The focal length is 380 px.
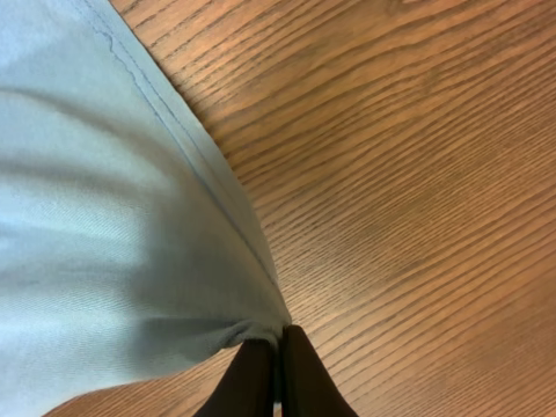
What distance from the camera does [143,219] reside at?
22.4cm

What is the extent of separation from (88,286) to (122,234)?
1.52 inches

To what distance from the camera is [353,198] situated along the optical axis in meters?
0.250

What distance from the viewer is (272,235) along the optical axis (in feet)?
0.820

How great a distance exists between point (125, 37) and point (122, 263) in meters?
0.130

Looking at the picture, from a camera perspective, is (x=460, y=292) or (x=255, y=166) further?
(x=460, y=292)

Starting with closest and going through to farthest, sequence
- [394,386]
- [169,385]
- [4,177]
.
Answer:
[4,177] → [169,385] → [394,386]

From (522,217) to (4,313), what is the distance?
0.349 meters

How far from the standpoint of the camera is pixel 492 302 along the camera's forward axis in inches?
11.38

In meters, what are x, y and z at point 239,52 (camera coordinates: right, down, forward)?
(-0.022, -0.090, 0.215)

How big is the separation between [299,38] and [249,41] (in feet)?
0.095

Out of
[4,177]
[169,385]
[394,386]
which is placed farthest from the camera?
[394,386]

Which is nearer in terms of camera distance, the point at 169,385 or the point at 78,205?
the point at 78,205

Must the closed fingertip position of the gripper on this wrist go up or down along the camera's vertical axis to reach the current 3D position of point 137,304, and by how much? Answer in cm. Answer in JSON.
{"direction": "down", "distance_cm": 2.5}

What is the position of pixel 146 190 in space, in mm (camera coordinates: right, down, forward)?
(-78, -11, 221)

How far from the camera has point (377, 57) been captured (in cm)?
22.6

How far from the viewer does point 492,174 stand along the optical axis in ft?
0.848

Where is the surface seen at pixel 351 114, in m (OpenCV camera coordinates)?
(0.046, -0.059, 0.234)

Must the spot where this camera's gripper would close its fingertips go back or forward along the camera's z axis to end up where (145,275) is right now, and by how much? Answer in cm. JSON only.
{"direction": "forward", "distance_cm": 13.6}

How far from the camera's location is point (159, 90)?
0.215 meters

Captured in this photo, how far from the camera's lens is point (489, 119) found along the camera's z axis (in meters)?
0.247

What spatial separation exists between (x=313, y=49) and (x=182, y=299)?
0.173 meters

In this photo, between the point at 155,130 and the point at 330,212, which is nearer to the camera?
the point at 155,130

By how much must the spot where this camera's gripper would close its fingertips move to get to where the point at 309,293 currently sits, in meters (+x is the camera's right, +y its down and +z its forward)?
(0.023, 0.026, 0.171)

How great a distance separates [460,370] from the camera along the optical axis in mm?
304

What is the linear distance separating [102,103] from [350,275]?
0.192 metres

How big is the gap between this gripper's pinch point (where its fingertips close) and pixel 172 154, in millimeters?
159
